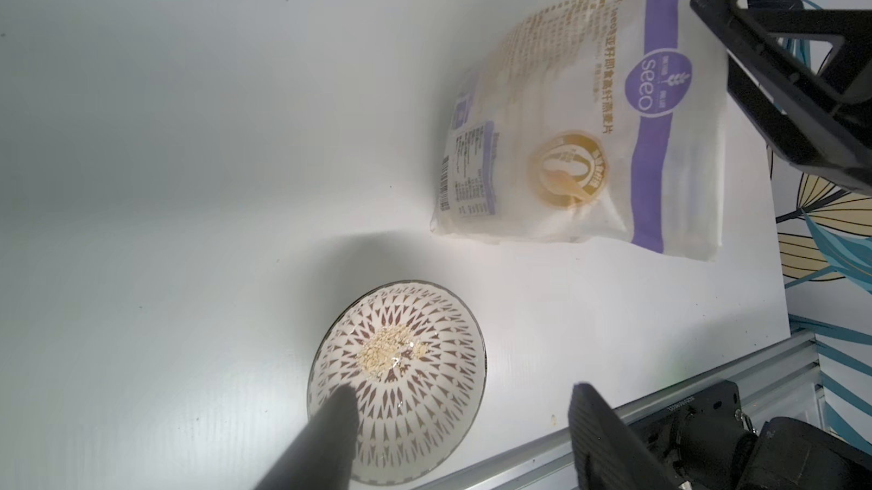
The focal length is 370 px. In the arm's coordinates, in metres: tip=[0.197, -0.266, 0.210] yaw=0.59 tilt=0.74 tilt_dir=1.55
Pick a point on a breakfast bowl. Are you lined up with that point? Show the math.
Breakfast bowl: pixel (450, 393)
Where the gripper would land if lowered vertically: (352, 306)
Error right in the image ≈ 0.073 m
Error up in the image ≈ -0.066 m
Image right, in the arm's axes = (cos(yaw), sin(yaw)) = (cos(0.59), sin(0.59)) = (0.831, 0.556)
Image up, in the arm's axes = (-sin(yaw), cos(yaw)) = (-0.556, 0.831)
Move = error right × image right + error up × image up = 0.073 × (0.831, 0.556) + (-0.066) × (-0.556, 0.831) = (0.097, -0.014) m
Target = tip + move = (0.197, -0.266) + (0.097, -0.014) = (0.294, -0.280) m
Distance to move = √(0.097² + (-0.014)²) = 0.098 m
Lined up (within 0.02 m)? 0.098 ≥ 0.02, so no
